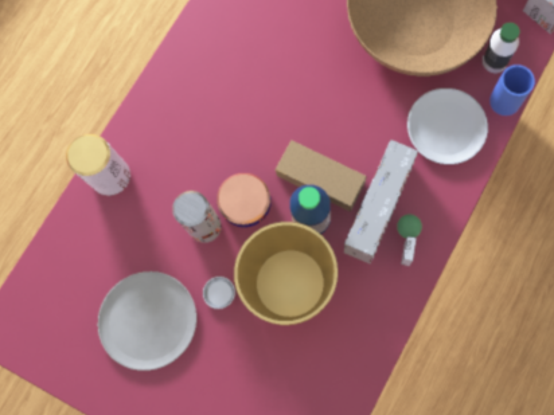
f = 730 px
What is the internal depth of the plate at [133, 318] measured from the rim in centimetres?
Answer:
about 0.9 cm
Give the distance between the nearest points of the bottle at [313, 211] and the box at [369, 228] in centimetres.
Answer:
about 4.0 cm
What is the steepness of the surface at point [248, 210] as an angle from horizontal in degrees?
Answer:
about 0 degrees
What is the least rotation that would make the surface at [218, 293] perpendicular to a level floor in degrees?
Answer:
about 90 degrees
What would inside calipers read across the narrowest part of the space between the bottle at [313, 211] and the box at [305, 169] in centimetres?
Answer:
about 0.8 cm
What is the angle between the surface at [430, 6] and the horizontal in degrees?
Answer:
about 0 degrees
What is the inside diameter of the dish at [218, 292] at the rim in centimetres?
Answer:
about 4.8 cm
